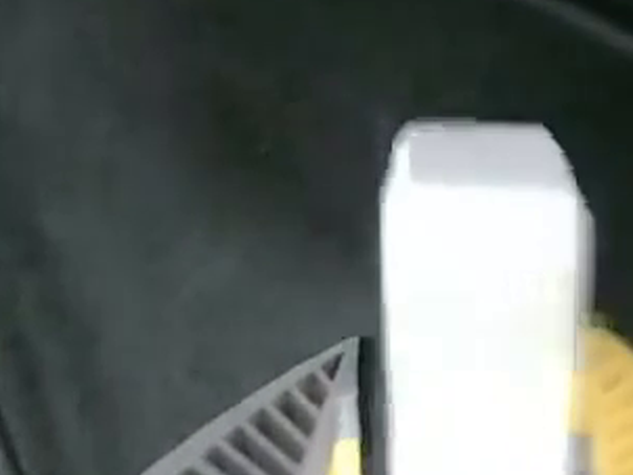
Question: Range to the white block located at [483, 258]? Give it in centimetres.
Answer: approximately 10.6 centimetres

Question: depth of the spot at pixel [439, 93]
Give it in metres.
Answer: approximately 0.123 metres

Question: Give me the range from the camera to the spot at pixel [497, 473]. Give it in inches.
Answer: approximately 4.6 inches

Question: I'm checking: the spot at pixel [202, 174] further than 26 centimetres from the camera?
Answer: no

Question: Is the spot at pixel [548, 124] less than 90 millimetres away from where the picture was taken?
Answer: no

